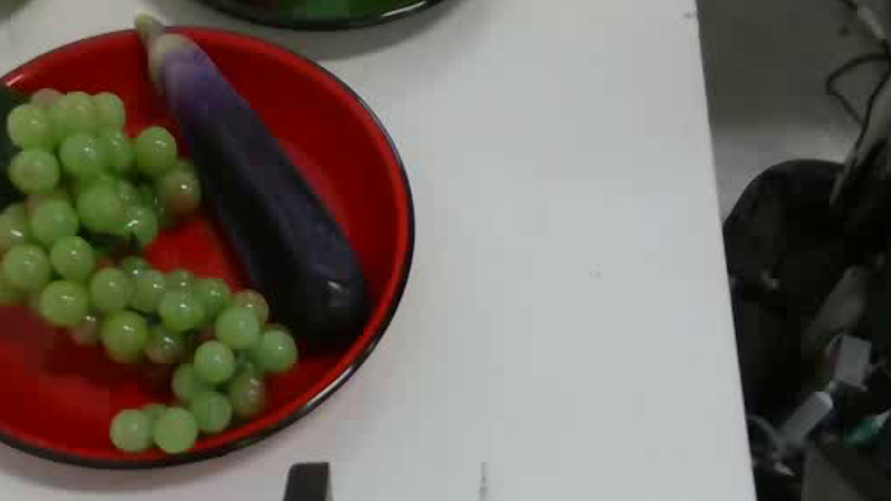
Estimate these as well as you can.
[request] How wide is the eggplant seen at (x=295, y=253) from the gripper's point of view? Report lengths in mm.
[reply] Maybe 43 millimetres.
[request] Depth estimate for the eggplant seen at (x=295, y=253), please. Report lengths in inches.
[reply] The camera is 19.1 inches from the eggplant seen at (x=295, y=253).
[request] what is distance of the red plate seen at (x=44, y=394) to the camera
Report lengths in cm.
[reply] About 49.1 centimetres.
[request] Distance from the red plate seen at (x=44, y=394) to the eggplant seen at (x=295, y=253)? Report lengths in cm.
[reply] My estimate is 13.2 centimetres.
